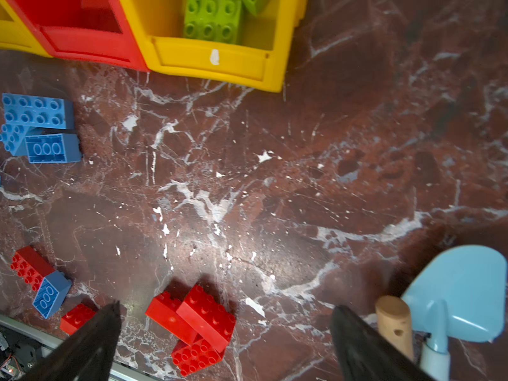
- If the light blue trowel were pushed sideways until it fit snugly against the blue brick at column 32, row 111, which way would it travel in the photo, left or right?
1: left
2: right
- 1
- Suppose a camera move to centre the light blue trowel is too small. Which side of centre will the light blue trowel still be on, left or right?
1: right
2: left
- 1
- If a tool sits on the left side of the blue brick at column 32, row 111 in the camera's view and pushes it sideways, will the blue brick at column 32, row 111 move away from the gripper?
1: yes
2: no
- 2
